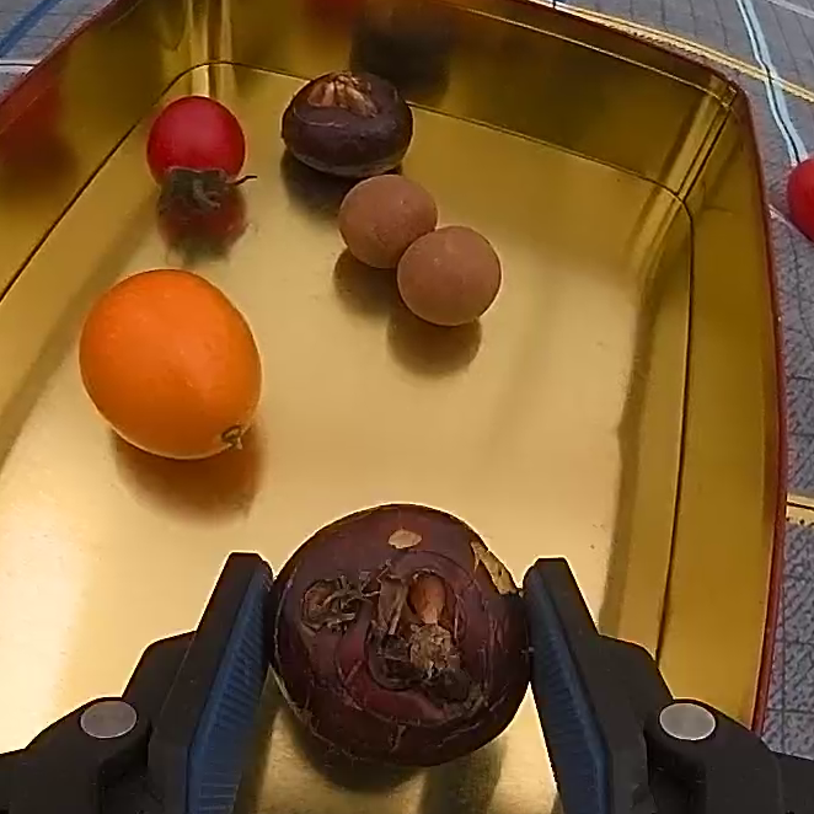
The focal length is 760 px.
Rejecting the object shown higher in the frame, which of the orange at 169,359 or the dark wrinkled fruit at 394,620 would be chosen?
the dark wrinkled fruit

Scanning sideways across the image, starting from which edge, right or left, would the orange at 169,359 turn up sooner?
left

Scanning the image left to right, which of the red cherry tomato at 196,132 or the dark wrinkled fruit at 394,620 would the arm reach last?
the dark wrinkled fruit

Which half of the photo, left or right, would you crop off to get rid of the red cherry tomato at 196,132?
left

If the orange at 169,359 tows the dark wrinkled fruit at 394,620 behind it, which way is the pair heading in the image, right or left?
left

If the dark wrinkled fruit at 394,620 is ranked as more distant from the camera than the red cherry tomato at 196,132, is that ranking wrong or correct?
wrong

